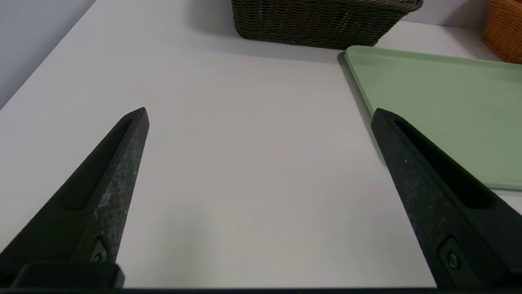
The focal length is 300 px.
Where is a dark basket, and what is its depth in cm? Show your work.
Location: (320, 15)
Edges: (231, 4), (422, 4)
Apparent size = 422 − 231 = 191 px
Physical size ≈ 27.0 cm
Distance = focal length × physical size / apparent size = 300 × 27.0 / 191 = 42.4 cm
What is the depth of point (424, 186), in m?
0.086
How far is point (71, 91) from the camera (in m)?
0.355
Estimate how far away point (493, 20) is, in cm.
57.3
